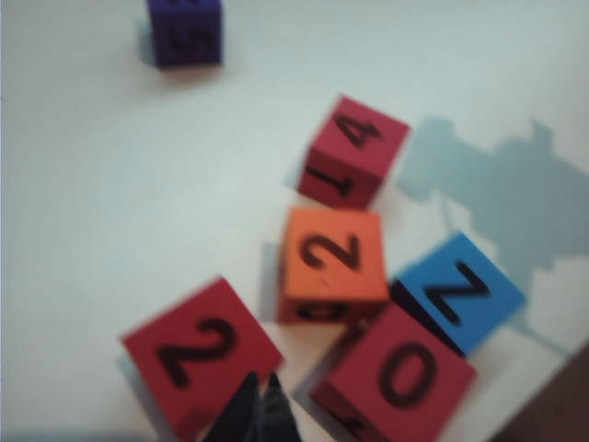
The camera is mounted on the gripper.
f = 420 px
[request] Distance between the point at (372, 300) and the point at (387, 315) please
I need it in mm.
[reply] 10 millimetres
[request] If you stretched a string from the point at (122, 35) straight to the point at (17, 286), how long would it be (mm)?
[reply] 211 millimetres
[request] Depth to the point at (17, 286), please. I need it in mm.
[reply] 226 millimetres
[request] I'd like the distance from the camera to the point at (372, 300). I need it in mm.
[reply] 203 millimetres
